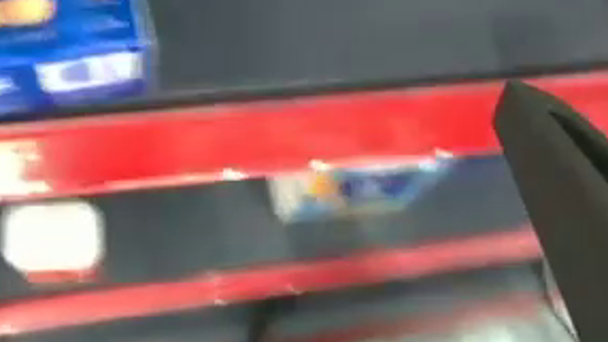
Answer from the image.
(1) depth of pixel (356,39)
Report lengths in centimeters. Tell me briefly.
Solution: Pixel (356,39) is at a depth of 33.9 cm.
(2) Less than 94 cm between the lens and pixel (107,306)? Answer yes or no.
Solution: Yes
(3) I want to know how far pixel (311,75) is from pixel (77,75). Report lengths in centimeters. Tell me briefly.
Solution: The straight-line distance between pixel (311,75) and pixel (77,75) is 11.1 cm.
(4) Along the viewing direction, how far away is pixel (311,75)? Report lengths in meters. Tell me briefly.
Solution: Pixel (311,75) sits 0.326 m from the camera.
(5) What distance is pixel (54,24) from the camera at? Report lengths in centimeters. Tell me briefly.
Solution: In camera coordinates, pixel (54,24) has a depth of 25.2 cm.
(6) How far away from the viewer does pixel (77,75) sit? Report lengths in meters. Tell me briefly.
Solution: From the viewpoint of this photo, pixel (77,75) is 0.264 m away.
